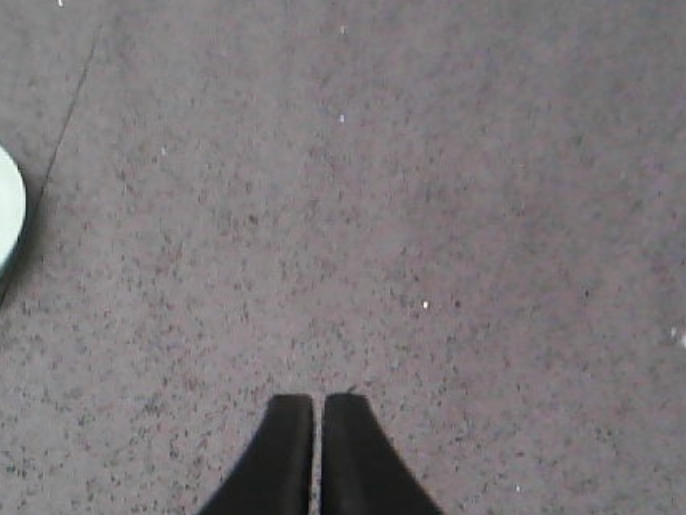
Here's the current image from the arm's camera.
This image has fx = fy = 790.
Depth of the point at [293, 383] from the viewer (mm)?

378 millimetres

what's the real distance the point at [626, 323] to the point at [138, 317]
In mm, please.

259 millimetres

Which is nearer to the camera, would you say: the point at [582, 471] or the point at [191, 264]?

the point at [582, 471]

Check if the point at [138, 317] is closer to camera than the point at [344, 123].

yes

